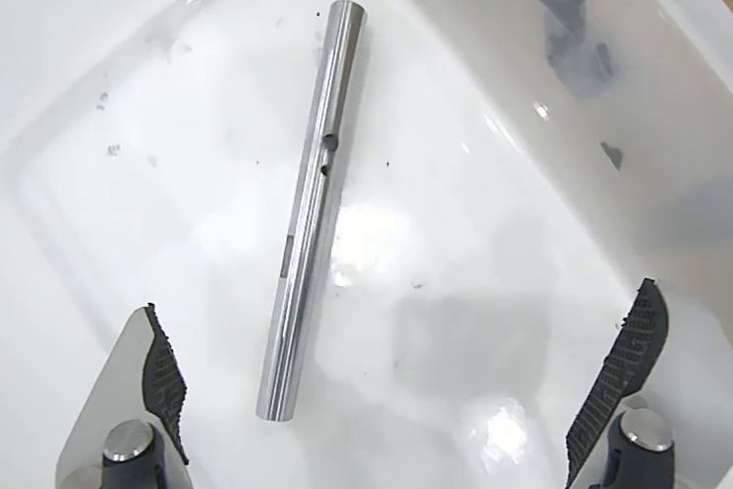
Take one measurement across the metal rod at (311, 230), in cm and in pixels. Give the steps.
Real size ≈ 16.0 cm
Endpoints: (275, 422), (354, 2)
Apparent size = sqrt((354 - 275)^2 + (422 - 2)^2) = 427 px
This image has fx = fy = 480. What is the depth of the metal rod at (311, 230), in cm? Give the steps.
Distance = focal length * real size / apparent size = 480 * 16.0 / 427 = 18.0 cm
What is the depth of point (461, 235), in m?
0.175
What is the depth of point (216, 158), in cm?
18.8
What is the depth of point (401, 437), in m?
0.178
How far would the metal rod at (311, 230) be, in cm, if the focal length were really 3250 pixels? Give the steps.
Distance = focal length * real size / apparent size = 3250 * 16.0 / 427 = 121.8 cm
